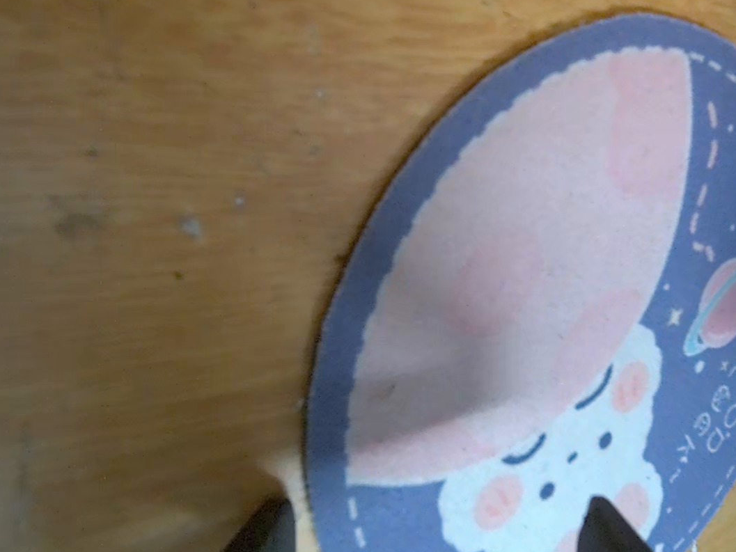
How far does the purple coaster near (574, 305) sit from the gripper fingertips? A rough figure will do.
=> about 6 cm
